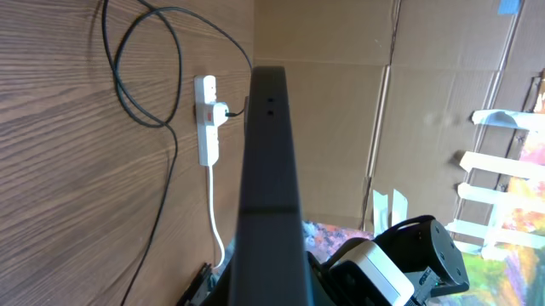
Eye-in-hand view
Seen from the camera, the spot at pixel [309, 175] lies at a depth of 103.5 centimeters.
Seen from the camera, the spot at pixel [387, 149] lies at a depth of 93.4 centimeters.
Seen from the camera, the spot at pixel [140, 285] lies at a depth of 48.5 centimeters.
